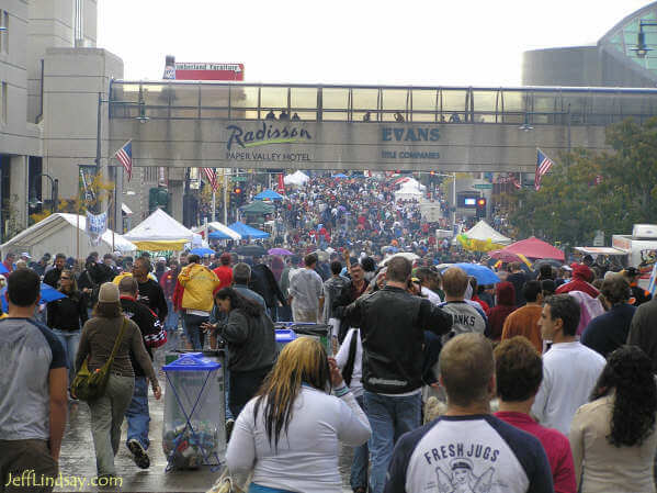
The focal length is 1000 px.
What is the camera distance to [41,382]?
5.41 meters

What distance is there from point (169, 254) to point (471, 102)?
16173 millimetres

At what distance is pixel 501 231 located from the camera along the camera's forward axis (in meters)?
57.0

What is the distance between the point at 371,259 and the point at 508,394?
8.53 meters

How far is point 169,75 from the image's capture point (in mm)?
71256

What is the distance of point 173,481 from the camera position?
28.2ft

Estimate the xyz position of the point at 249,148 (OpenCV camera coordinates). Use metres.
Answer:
(-3.44, -4.25, 43.50)

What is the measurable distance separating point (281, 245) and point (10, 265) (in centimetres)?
2315

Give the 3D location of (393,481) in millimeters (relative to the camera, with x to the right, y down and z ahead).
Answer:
(233, 844, 3592)

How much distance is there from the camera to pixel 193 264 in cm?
1489

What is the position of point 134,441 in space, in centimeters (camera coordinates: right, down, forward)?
(-173, 174, 891)

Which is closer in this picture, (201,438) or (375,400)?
(375,400)

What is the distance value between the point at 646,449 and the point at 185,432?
523 cm

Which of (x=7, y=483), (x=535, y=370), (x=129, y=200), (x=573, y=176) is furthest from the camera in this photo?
(x=129, y=200)

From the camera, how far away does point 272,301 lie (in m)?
16.3

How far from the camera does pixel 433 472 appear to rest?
11.5ft

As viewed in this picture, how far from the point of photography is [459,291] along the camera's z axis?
852 centimetres

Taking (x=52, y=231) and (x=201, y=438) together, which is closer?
(x=201, y=438)

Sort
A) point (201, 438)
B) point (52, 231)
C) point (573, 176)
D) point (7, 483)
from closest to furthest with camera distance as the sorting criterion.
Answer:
point (7, 483), point (201, 438), point (52, 231), point (573, 176)

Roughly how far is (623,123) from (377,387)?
32.8 metres

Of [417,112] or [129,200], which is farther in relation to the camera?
[129,200]

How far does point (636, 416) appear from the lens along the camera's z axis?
15.1 ft

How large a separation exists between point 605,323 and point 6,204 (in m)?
40.3
